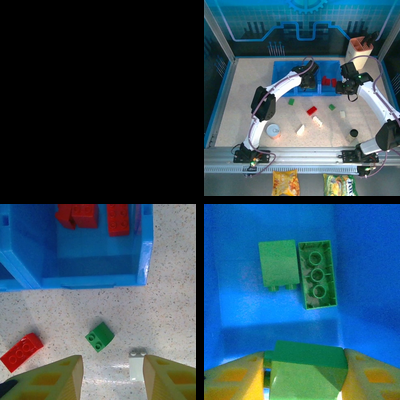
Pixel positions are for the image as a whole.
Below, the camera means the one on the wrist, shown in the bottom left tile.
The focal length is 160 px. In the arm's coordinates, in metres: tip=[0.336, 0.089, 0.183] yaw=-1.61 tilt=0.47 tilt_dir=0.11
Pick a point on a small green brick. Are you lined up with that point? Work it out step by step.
Small green brick: at (100, 336)
Where the gripper would land: (120, 325)
Error right in the image: about -0.030 m
Error up in the image: about -0.014 m
Image right, in the arm's axes = (cos(yaw), sin(yaw)) = (cos(-1.61), sin(-1.61)) = (-0.039, -0.999)
Image up, in the arm's axes = (-sin(yaw), cos(yaw)) = (0.999, -0.039)
Move = error right * image right + error up * image up = -0.030 * (-0.039, -0.999) + (-0.014) * (0.999, -0.039) = (-0.013, 0.031) m
Goal = tip + move = (0.336, 0.089) + (-0.013, 0.031) = (0.323, 0.120) m
Distance to move = sqrt((-0.013)^2 + 0.031^2) = 0.034 m
Lined up (within 0.02 m)? 0.034 >= 0.02, so no
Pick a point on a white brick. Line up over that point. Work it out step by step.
White brick: at (136, 359)
Where the gripper would land: (120, 325)
Error right in the image: about 0.025 m
Error up in the image: about -0.052 m
Image right, in the arm's axes = (cos(yaw), sin(yaw)) = (cos(-1.61), sin(-1.61)) = (-0.039, -0.999)
Image up, in the arm's axes = (-sin(yaw), cos(yaw)) = (0.999, -0.039)
Move = error right * image right + error up * image up = 0.025 * (-0.039, -0.999) + (-0.052) * (0.999, -0.039) = (-0.053, -0.023) m
Goal = tip + move = (0.336, 0.089) + (-0.053, -0.023) = (0.283, 0.066) m
Distance to move = sqrt((-0.053)^2 + (-0.023)^2) = 0.058 m
Lined up already (within 0.02 m)? 0.058 >= 0.02, so no
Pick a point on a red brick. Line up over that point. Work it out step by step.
Red brick: at (21, 347)
Where the gripper would land: (120, 325)
Error right in the image: about -0.163 m
Error up in the image: about -0.033 m
Image right, in the arm's axes = (cos(yaw), sin(yaw)) = (cos(-1.61), sin(-1.61)) = (-0.039, -0.999)
Image up, in the arm's axes = (-sin(yaw), cos(yaw)) = (0.999, -0.039)
Move = error right * image right + error up * image up = -0.163 * (-0.039, -0.999) + (-0.033) * (0.999, -0.039) = (-0.027, 0.164) m
Goal = tip + move = (0.336, 0.089) + (-0.027, 0.164) = (0.309, 0.253) m
Distance to move = sqrt((-0.027)^2 + 0.164^2) = 0.166 m
Lined up already (within 0.02 m)? 0.166 >= 0.02, so no
